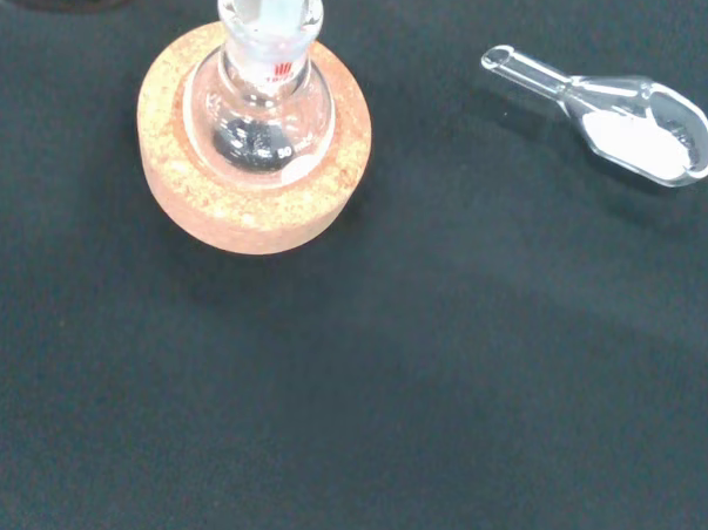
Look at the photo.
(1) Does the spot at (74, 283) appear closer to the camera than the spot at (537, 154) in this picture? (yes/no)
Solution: yes
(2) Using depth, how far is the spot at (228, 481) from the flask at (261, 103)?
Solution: 12.3 cm
